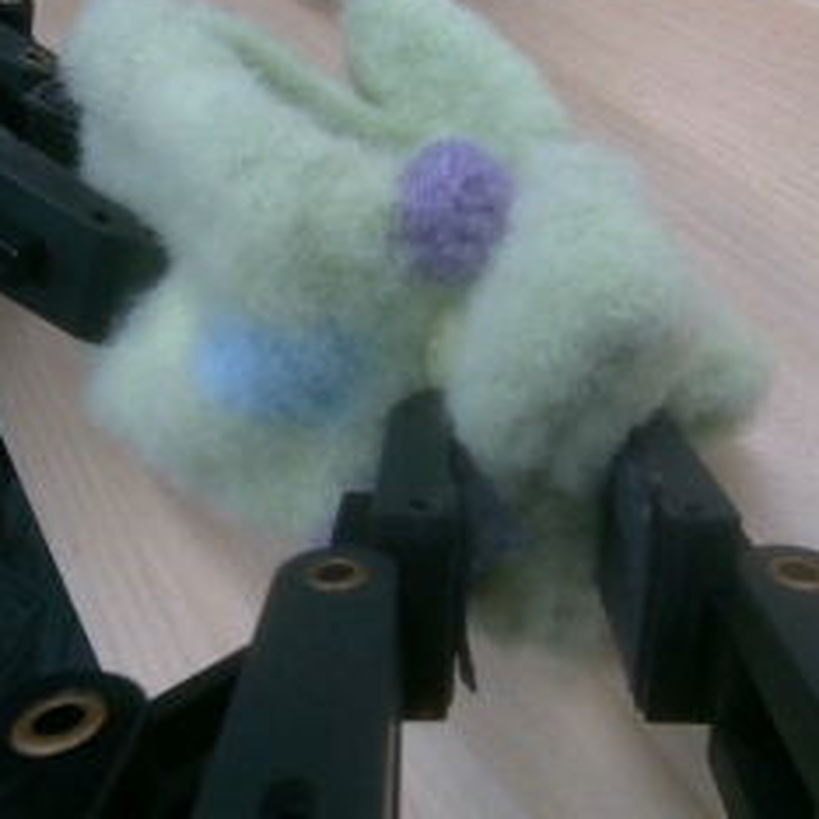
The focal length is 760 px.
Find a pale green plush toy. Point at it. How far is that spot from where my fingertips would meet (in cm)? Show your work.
Where the fingertips would meet: at (510, 443), depth ~ 11.2 cm
Pale green plush toy: at (411, 243), depth ~ 8.8 cm
Forward = object depth - fingertip depth = 8.8 - 11.2 = -2.4 cm
Right of the fingertips ~ -1.3 cm
Down from the fingertips ~ -2.4 cm
Total distance = sqrt(forward**2 + right**2 + down**2) = sqrt((-2.4)**2 + (-1.3)**2 + (-2.4)**2) = 3.6 cm
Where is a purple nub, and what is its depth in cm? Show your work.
Location: (453, 180)
Edge pixels: (455, 141), (455, 281)
Span in pixels = 281 - 141 = 140 px
Actual span ~ 1.7 cm
Distance = focal length * actual span / span in pixels = 760 * 1.7 / 140 = 9.2 cm
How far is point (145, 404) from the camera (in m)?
0.11
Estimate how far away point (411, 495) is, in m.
0.07
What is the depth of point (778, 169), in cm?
13.8
